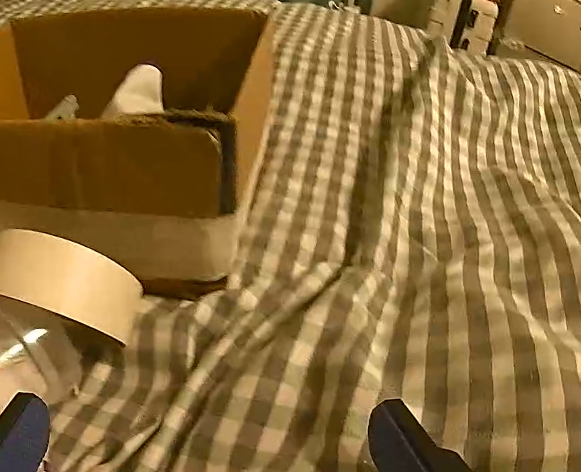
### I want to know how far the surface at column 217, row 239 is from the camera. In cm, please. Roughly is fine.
21 centimetres.

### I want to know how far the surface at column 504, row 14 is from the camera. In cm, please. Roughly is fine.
153 centimetres.

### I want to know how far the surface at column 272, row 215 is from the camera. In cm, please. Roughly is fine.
29 centimetres.

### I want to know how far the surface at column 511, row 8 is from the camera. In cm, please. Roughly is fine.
148 centimetres.

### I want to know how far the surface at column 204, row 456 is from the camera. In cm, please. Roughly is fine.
17 centimetres.

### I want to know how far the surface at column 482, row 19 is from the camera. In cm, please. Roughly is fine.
151 centimetres.

